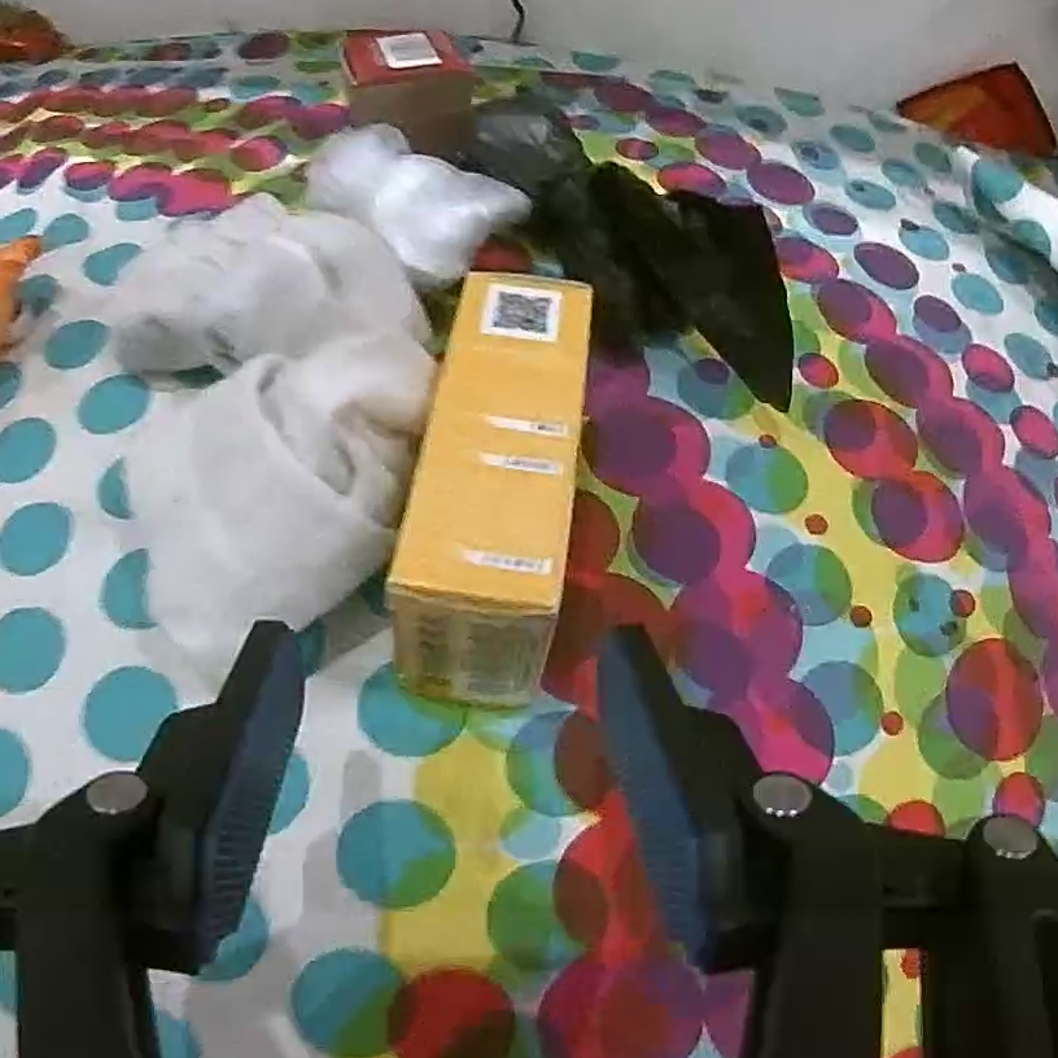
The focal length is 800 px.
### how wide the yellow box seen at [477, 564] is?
My estimate is 3.0 cm.

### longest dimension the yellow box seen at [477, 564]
I'd put the yellow box seen at [477, 564] at 9.8 cm.

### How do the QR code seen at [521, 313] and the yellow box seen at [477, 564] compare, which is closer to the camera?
the yellow box

